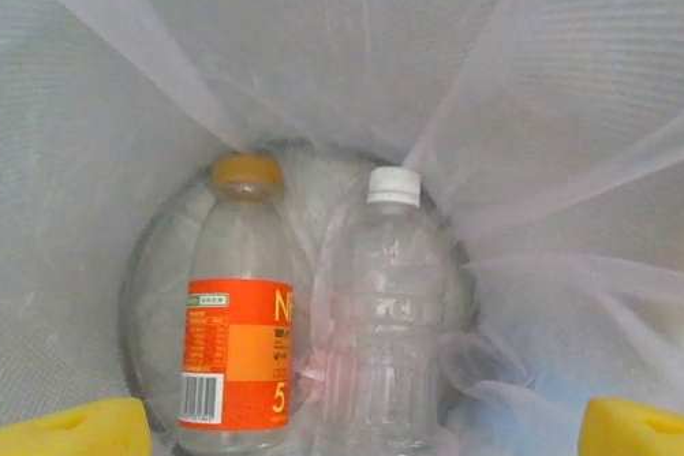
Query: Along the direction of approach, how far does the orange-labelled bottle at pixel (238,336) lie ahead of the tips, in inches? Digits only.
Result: 5.9
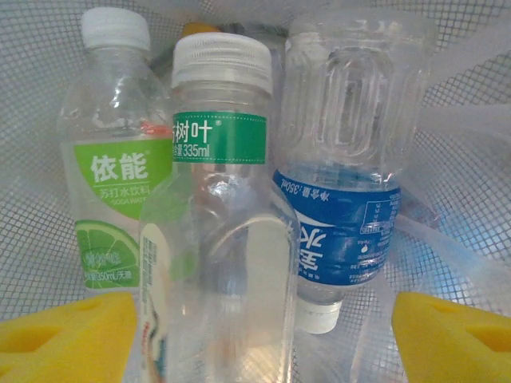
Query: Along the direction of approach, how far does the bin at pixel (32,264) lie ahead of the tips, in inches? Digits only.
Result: 6.1
